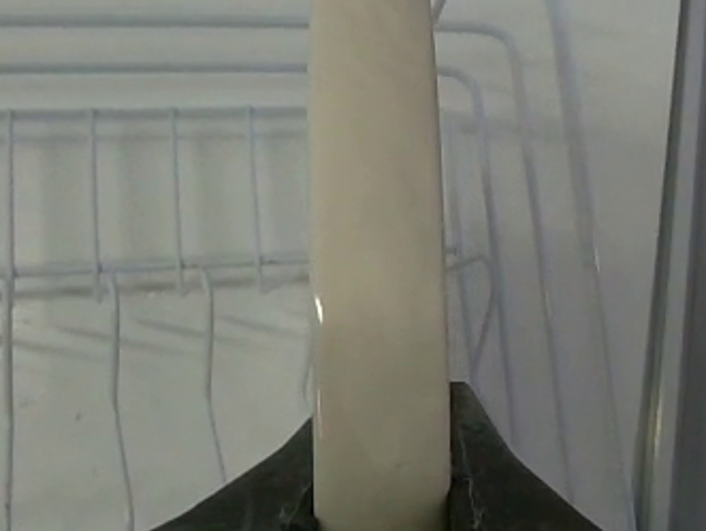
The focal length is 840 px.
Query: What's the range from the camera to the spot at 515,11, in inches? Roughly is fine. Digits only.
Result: 15
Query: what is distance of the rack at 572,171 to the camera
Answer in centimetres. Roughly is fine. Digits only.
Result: 38
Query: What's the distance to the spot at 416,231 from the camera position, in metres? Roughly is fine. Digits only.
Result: 0.10
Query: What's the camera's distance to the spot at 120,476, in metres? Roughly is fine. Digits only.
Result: 0.33
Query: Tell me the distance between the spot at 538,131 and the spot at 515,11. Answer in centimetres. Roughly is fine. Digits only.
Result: 6
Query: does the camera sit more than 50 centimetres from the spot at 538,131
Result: No
